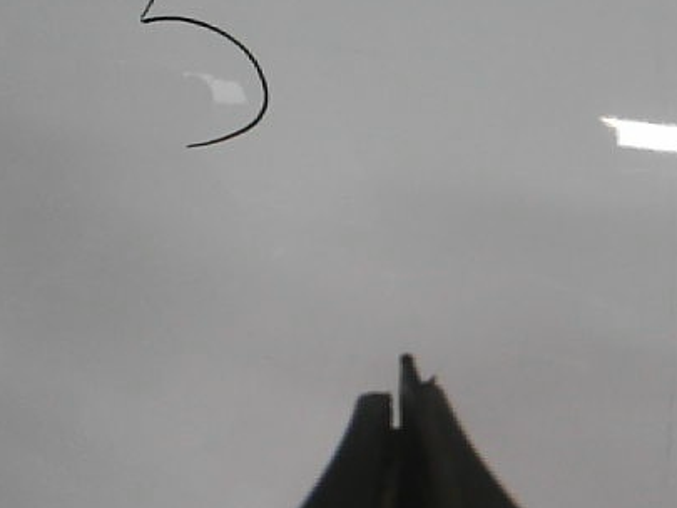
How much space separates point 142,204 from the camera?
435mm

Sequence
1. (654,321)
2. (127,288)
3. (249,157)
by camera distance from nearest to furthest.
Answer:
(654,321) → (249,157) → (127,288)

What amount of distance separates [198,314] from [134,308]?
3.8cm

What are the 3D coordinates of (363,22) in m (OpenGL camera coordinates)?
(0.012, 0.109, -0.385)

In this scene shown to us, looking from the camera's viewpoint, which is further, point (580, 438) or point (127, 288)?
point (127, 288)

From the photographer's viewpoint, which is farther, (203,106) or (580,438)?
(203,106)

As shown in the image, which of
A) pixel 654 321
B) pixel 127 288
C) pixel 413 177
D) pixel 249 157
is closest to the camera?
pixel 654 321

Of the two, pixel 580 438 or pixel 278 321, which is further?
pixel 278 321

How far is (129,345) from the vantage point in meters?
0.445

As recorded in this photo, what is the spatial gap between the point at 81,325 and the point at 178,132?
0.119 m

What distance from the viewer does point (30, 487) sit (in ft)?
1.563

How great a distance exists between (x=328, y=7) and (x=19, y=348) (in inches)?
9.98

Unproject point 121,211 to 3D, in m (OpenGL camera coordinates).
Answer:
(-0.114, 0.023, -0.440)

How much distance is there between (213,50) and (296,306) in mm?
134

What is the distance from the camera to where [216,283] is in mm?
423

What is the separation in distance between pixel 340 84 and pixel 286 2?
0.048 metres

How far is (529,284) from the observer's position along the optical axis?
0.367m

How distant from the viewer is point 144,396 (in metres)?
0.445

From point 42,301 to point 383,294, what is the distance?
195 mm

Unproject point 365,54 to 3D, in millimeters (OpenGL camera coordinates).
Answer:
(13, 94, -386)

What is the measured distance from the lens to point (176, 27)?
1.375 ft

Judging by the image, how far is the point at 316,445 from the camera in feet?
1.349

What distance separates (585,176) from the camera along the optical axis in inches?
13.96
